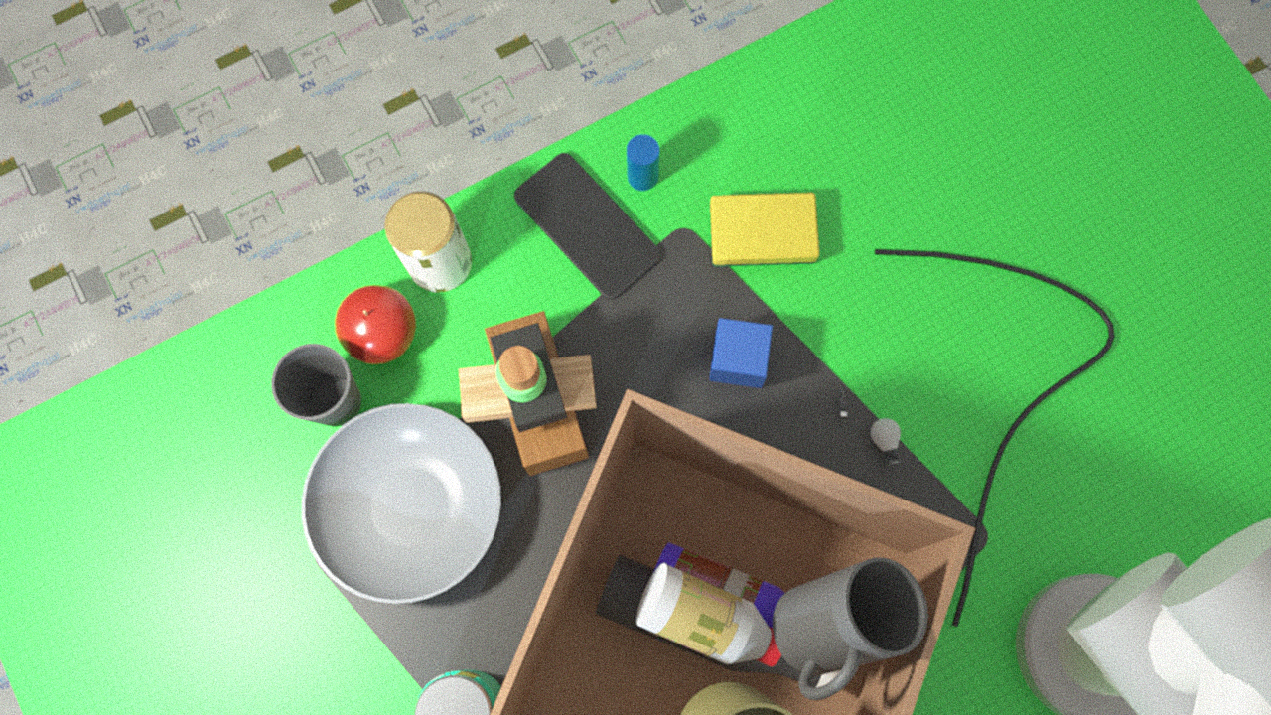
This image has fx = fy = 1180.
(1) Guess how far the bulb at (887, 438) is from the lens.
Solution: 115.6 cm
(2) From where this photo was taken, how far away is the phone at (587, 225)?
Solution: 123.0 cm
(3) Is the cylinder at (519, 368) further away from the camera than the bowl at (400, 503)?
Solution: no
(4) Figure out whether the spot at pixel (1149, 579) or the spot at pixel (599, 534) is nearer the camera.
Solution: the spot at pixel (1149, 579)
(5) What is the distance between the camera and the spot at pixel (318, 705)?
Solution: 112.8 cm
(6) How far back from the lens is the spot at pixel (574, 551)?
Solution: 99.7 cm
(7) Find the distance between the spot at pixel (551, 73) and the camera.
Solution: 209.9 cm
